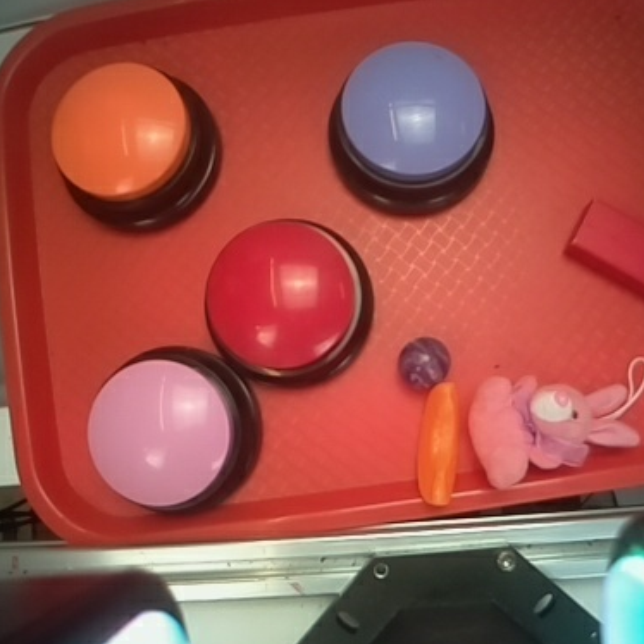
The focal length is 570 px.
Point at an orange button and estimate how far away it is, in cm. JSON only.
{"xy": [128, 131], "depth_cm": 26.2}
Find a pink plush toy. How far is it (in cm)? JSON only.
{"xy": [544, 419], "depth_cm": 27.1}
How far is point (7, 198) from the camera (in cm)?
28.3
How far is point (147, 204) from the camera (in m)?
0.276
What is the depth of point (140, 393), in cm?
26.4
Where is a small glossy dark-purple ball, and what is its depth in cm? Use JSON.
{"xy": [424, 360], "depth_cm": 27.6}
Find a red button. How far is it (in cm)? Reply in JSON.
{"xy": [284, 291], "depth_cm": 26.3}
